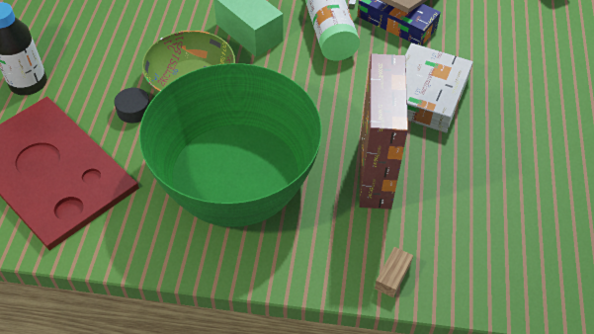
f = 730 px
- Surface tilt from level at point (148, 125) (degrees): 80°
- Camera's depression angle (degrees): 53°
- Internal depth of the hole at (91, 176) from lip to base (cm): 0.5 centimetres
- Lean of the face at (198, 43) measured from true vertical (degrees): 34°
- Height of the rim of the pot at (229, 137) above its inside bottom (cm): 8.3 centimetres
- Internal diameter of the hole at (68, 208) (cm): 3.3 centimetres
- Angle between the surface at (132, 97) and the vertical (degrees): 90°
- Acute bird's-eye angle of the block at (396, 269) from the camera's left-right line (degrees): 61°
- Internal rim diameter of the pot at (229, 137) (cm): 19.9 centimetres
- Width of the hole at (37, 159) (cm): 5.2 centimetres
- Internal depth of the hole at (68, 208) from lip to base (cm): 0.7 centimetres
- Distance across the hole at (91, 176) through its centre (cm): 2.2 centimetres
